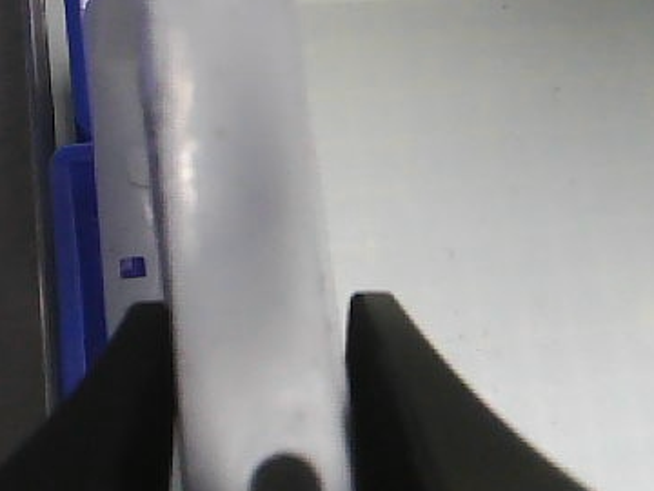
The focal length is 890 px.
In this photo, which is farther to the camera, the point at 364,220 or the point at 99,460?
the point at 364,220

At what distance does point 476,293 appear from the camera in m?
0.32

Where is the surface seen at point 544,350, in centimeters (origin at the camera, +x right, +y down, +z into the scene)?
(7.3, 3.5, 31.7)

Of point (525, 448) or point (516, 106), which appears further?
point (516, 106)

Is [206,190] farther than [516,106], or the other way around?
[516,106]

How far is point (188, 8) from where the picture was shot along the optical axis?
0.307 feet

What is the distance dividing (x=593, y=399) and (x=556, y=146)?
88mm

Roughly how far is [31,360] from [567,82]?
0.22 metres

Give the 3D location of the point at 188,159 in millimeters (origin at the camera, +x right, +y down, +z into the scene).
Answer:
(-14, -9, 91)

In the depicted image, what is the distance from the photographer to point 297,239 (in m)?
0.09

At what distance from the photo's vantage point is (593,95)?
1.110 feet

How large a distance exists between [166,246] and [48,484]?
0.03 metres

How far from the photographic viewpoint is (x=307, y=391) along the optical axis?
8.9 cm

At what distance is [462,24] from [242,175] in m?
0.26

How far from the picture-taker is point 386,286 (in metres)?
0.31

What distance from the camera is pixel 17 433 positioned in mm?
315

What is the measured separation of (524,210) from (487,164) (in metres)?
0.02

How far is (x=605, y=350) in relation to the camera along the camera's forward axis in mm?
322

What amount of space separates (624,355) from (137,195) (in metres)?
0.18

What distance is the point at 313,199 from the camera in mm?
94

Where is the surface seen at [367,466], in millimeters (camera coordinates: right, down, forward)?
(5, 25, 109)
